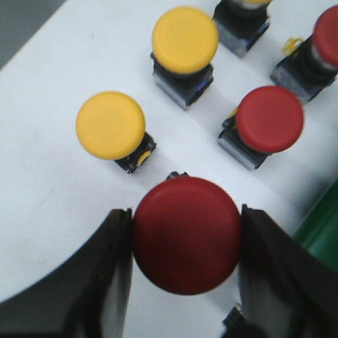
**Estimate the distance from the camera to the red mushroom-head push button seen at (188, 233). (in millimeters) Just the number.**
115

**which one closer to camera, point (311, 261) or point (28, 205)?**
point (311, 261)

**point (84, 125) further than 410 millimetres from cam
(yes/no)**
No.

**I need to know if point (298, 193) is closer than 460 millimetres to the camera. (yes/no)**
Yes.

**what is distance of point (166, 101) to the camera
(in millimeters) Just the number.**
271

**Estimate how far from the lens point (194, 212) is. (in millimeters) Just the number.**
115

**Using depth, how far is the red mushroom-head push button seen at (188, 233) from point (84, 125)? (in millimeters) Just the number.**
105

